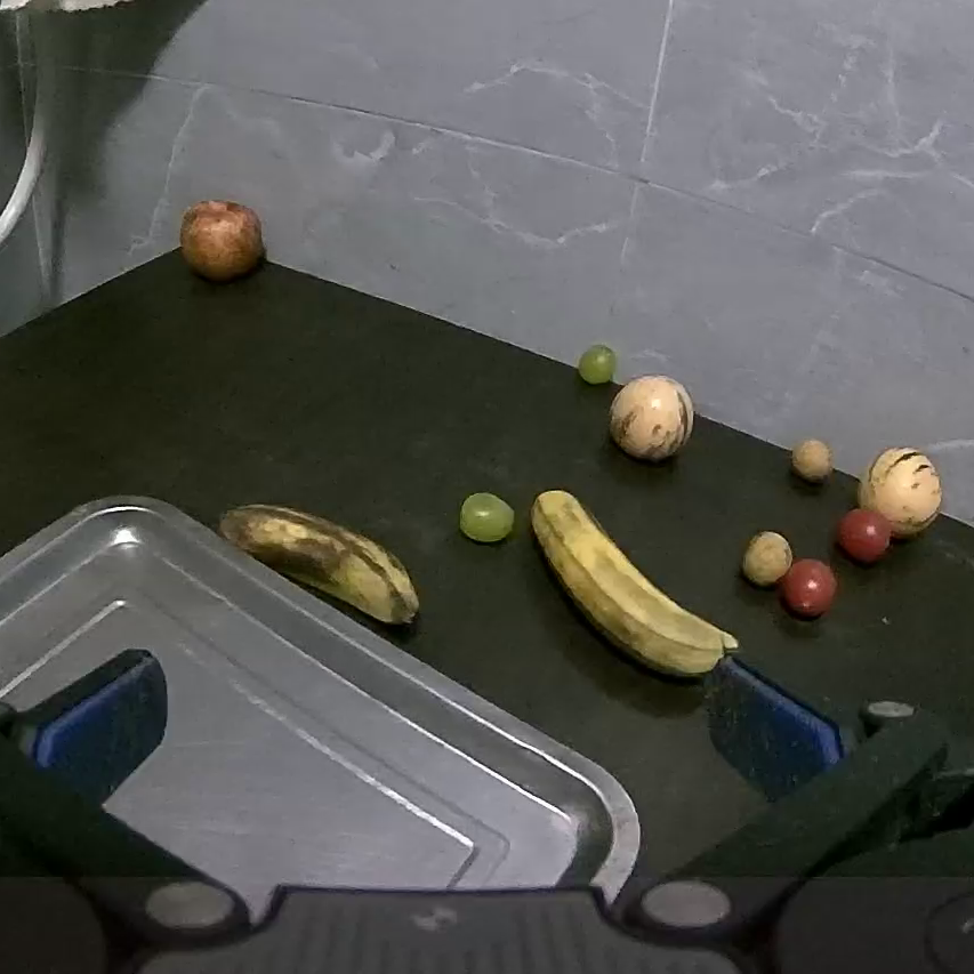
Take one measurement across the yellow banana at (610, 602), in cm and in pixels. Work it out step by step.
True size ≈ 3.2 cm
Opposite edges: (591, 624), (638, 571)
Size in pixels = √((638 − 591)² + (624 − 571)²) = 71 px
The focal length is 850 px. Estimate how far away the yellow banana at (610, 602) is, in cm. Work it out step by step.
Depth = focal length × true size / size in pixels = 850 × 3.2 / 71 = 38.3 cm
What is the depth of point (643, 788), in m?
0.332
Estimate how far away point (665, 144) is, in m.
0.484
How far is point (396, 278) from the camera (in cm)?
63.3
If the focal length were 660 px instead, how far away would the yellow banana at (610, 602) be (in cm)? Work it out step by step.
Depth = focal length × true size / size in pixels = 660 × 3.2 / 71 = 29.7 cm
